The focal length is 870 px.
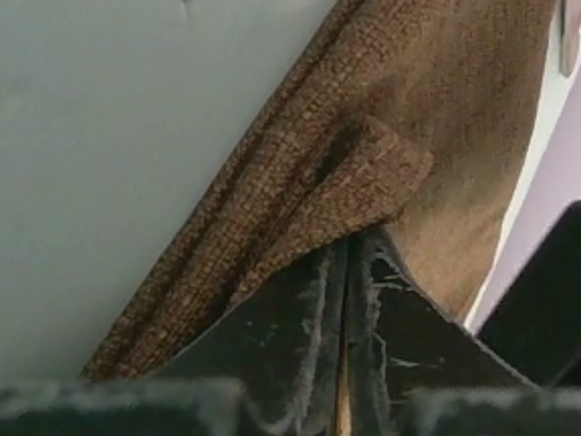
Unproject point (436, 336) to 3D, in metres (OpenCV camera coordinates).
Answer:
(0.015, 0.012, 0.090)

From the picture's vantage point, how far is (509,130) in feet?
0.664

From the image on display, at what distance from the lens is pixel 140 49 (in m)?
0.084

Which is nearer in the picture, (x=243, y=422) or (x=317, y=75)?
(x=243, y=422)

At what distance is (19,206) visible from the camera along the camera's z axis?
7.9 centimetres

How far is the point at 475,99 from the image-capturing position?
0.171 meters

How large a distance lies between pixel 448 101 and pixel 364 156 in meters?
0.037

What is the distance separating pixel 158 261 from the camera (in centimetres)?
11.1

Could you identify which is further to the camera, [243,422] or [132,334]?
[132,334]

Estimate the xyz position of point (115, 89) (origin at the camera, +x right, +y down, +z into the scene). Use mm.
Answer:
(-17, -12, 84)

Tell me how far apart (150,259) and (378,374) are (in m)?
0.040

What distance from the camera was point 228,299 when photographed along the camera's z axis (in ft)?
0.393

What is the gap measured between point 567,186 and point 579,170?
1.8 cm

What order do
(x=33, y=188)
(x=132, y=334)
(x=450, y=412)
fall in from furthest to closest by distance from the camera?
(x=132, y=334), (x=33, y=188), (x=450, y=412)

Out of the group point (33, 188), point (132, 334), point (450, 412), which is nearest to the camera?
point (450, 412)

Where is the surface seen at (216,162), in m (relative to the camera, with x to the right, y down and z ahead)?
(-0.009, -0.007, 0.113)

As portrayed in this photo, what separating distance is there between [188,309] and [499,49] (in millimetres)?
88

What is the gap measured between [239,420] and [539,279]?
14.7 cm

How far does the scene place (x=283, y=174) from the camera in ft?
0.397

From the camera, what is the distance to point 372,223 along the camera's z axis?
0.421ft

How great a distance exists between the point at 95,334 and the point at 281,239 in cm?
3.0

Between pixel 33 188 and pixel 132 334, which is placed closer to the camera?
pixel 33 188

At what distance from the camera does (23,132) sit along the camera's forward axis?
0.242 feet
